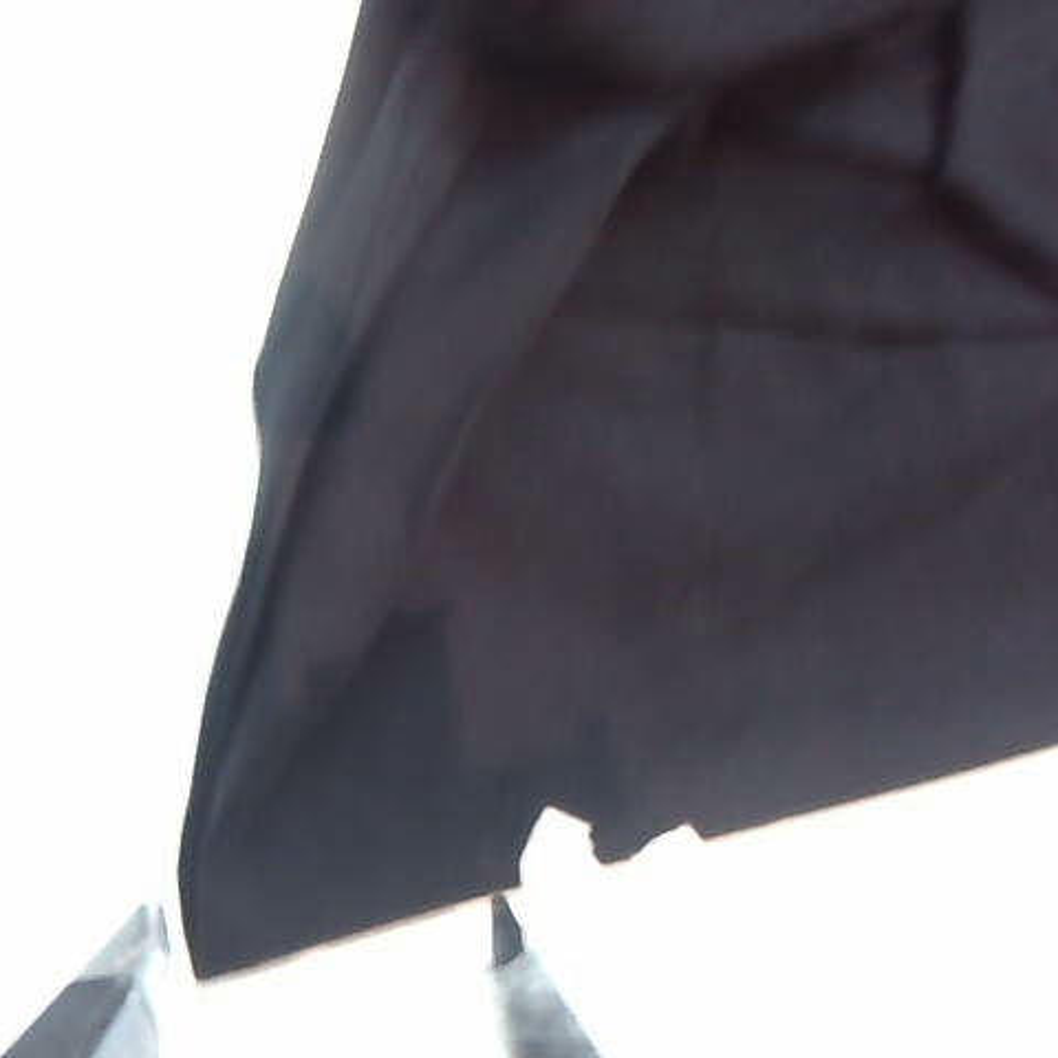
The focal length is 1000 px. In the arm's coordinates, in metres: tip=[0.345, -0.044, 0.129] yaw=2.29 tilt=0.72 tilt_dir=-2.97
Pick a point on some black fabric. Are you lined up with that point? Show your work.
Black fabric: pixel (682, 386)
Spot straight below the gripper: (140, 773)
Offset right in the picture ≈ 0.120 m
Offset up in the picture ≈ 0.088 m
Picture right, in the arm's axes = (cos(yaw), sin(yaw)) = (cos(2.29), sin(2.29)) = (-0.659, 0.752)
Picture up, in the arm's axes = (-sin(yaw), cos(yaw)) = (-0.752, -0.659)
Move = offset right × picture right + offset up × picture up = 0.120 × (-0.659, 0.752) + 0.088 × (-0.752, -0.659) = (-0.145, 0.032) m
New position = tip + move = (0.345, -0.044) + (-0.145, 0.032) = (0.200, -0.012) m
Length of the move = √((-0.145)² + 0.032²) = 0.148 m
Lined up (within 0.02 m)? 0.148 ≥ 0.02, so no
